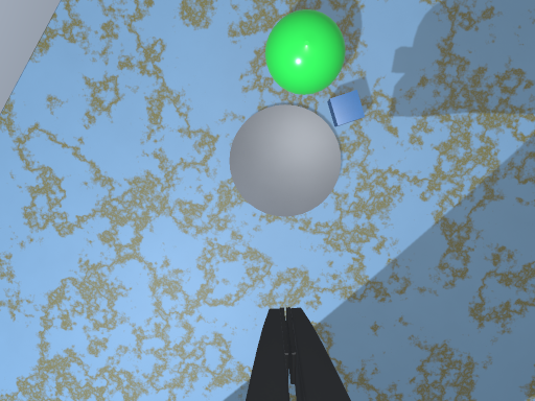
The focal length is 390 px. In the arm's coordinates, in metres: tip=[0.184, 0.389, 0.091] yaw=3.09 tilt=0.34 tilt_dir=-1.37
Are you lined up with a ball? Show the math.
Ball: at (305, 51)
Where the gripper would land: (287, 230)
Offset right in the image: about 0.013 m
Offset up in the image: about 0.130 m
Image right, in the arm's axes = (cos(yaw), sin(yaw)) = (cos(3.09), sin(3.09)) = (-0.999, 0.052)
Image up, in the arm's axes = (-sin(yaw), cos(yaw)) = (-0.052, -0.999)
Move = offset right * image right + offset up * image up = 0.013 * (-0.999, 0.052) + 0.130 * (-0.052, -0.999) = (-0.020, -0.129) m
New position = tip + move = (0.184, 0.389) + (-0.020, -0.129) = (0.164, 0.260) m
Length of the move = sqrt((-0.020)^2 + (-0.129)^2) = 0.131 m
Lined up (within 0.02 m)? 0.131 >= 0.02, so no
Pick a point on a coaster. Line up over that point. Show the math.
Coaster: at (284, 160)
Where the gripper would land: (287, 230)
Offset right in the image: about -0.002 m
Offset up in the image: about 0.059 m
Image right, in the arm's axes = (cos(yaw), sin(yaw)) = (cos(3.09), sin(3.09)) = (-0.999, 0.052)
Image up, in the arm's axes = (-sin(yaw), cos(yaw)) = (-0.052, -0.999)
Move = offset right * image right + offset up * image up = -0.002 * (-0.999, 0.052) + 0.059 * (-0.052, -0.999) = (-0.001, -0.059) m
New position = tip + move = (0.184, 0.389) + (-0.001, -0.059) = (0.183, 0.330) m
Length of the move = sqrt((-0.001)^2 + (-0.059)^2) = 0.059 m
Already lined up (within 0.02 m)? 0.059 >= 0.02, so no
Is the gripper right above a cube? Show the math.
Cube: at (346, 108)
Where the gripper would land: (287, 230)
Offset right in the image: about 0.045 m
Offset up in the image: about 0.097 m
Image right, in the arm's axes = (cos(yaw), sin(yaw)) = (cos(3.09), sin(3.09)) = (-0.999, 0.052)
Image up, in the arm's axes = (-sin(yaw), cos(yaw)) = (-0.052, -0.999)
Move = offset right * image right + offset up * image up = 0.045 * (-0.999, 0.052) + 0.097 * (-0.052, -0.999) = (-0.050, -0.095) m
New position = tip + move = (0.184, 0.389) + (-0.050, -0.095) = (0.134, 0.294) m
Length of the move = sqrt((-0.050)^2 + (-0.095)^2) = 0.107 m
Lined up (within 0.02 m)? 0.107 >= 0.02, so no
